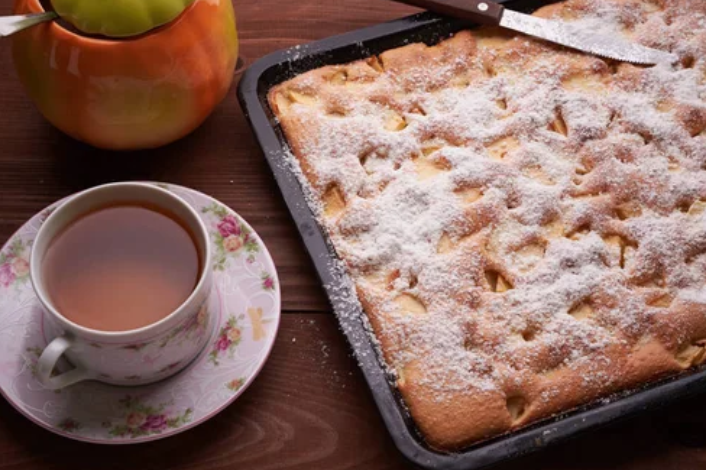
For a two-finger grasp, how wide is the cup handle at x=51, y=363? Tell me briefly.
2.3cm

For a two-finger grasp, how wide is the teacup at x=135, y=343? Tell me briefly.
8.6cm

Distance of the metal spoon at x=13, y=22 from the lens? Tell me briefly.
About 70.7cm from the camera.

